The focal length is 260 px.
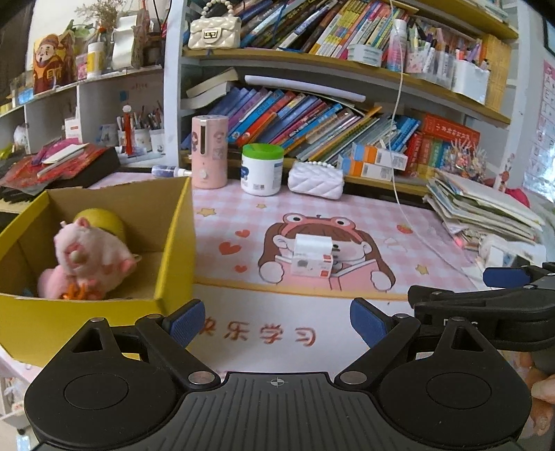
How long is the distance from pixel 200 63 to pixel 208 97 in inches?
5.73

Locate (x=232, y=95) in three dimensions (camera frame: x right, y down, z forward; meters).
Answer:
(-0.127, -0.390, 0.622)

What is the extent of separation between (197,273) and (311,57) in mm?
528

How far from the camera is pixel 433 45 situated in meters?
0.41

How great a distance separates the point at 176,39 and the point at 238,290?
602mm

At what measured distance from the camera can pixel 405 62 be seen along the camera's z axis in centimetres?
50.5

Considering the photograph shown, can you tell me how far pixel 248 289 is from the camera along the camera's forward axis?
331mm

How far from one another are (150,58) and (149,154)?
1.077 feet

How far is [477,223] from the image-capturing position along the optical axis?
0.44 metres

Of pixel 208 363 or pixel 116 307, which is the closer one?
pixel 116 307

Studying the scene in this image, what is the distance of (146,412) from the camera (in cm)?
4.3

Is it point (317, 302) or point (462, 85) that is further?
point (462, 85)

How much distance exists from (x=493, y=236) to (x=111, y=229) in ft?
2.25

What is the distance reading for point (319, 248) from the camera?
0.36 meters

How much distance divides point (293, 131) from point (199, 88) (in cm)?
28.3

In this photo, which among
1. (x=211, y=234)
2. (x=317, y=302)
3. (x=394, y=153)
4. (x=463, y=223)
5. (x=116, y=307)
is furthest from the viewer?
(x=394, y=153)

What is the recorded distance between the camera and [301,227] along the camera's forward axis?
1.568 ft

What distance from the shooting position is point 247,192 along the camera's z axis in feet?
1.90

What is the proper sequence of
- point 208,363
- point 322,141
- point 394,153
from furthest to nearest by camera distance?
point 322,141, point 394,153, point 208,363

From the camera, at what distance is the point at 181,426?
41mm

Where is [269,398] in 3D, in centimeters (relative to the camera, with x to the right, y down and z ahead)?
(-0.2, 3.7, 5.3)

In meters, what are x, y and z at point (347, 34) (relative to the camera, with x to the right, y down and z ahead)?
(0.178, -0.531, 0.499)

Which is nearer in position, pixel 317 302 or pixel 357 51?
pixel 317 302
